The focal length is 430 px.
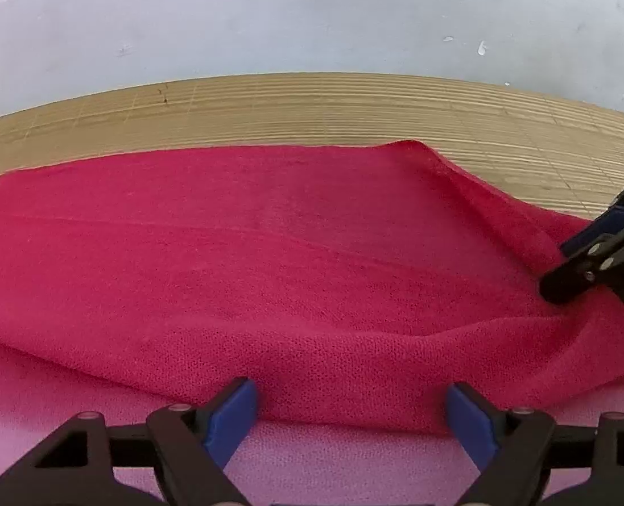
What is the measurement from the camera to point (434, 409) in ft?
0.441

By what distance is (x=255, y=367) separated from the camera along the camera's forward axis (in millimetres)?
141

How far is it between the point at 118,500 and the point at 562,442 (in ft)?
0.304

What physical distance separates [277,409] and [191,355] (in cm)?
3.6

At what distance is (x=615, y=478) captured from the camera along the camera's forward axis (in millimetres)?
52

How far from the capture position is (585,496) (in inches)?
1.95

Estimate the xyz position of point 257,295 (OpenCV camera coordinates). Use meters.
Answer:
(-0.022, 0.017, 0.167)

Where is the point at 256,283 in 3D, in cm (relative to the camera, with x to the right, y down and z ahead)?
(-2.3, 1.2, 17.1)

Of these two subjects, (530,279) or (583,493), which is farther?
(530,279)

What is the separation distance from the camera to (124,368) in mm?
143

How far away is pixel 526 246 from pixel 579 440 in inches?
5.63

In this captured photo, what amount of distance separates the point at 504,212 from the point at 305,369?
0.472 ft

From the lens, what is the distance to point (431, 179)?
0.241 meters

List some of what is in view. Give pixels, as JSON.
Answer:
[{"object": "flat pink cloth", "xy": [15, 448]}]

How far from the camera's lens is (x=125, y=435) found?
3.39 inches

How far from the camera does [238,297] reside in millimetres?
165
